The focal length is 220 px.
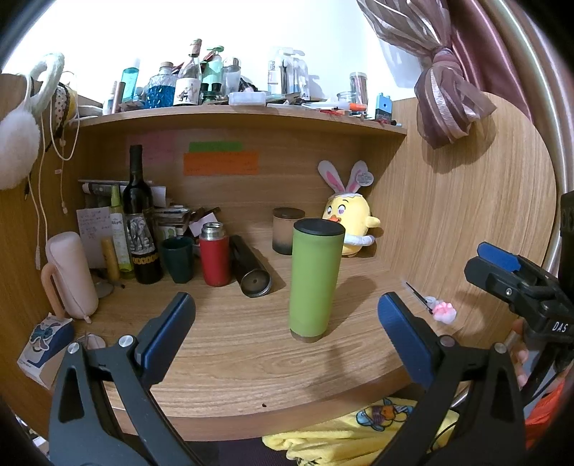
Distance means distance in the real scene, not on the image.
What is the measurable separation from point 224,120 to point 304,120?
16.9 centimetres

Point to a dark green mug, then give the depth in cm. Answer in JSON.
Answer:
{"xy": [178, 260], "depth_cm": 40.4}

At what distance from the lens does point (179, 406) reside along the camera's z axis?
174mm

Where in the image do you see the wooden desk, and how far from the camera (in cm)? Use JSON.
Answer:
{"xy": [233, 355], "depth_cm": 27.1}

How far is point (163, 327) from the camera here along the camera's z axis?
0.244 feet

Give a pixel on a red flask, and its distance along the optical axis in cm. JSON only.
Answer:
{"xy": [214, 255], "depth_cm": 41.2}

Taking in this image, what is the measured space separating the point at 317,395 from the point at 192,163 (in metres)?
0.580

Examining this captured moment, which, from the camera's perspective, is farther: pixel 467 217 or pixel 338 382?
pixel 467 217

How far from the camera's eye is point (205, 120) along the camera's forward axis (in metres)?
0.400

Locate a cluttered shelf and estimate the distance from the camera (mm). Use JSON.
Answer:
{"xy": [244, 115], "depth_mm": 363}

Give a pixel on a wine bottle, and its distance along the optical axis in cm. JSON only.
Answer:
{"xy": [140, 222], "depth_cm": 36.5}

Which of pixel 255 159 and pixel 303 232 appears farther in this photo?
pixel 255 159

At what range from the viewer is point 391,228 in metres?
0.535

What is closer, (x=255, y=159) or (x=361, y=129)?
(x=361, y=129)

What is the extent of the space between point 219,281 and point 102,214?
31.1 centimetres

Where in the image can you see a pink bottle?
[70, 274]

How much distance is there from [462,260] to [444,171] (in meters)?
0.183

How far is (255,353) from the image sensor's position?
0.912 ft

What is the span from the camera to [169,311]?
8.4 cm

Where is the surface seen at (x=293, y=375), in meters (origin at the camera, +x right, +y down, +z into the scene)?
(0.009, 0.188, 0.244)

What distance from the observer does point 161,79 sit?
296 mm

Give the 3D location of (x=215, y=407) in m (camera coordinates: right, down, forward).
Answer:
(-0.083, 0.204, 0.185)

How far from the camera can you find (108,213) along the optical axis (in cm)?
36.3
